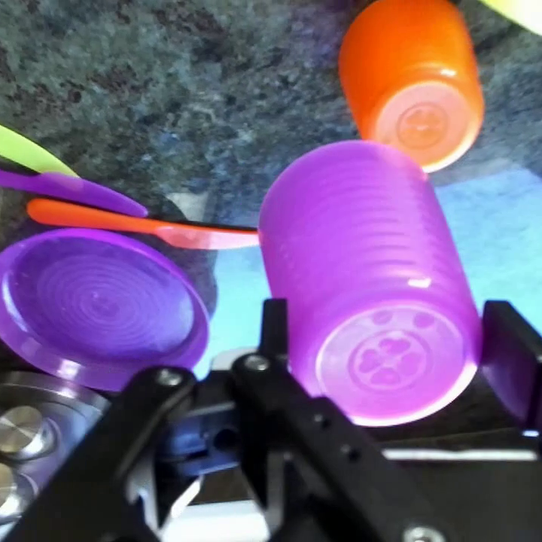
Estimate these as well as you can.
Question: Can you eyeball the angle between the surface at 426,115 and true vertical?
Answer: 90°.

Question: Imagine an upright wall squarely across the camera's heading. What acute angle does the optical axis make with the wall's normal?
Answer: 48°.

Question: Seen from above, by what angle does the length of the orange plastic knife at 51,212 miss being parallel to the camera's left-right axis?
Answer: 9°.

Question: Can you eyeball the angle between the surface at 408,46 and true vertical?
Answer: 10°.

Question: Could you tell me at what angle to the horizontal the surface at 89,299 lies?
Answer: 1°.

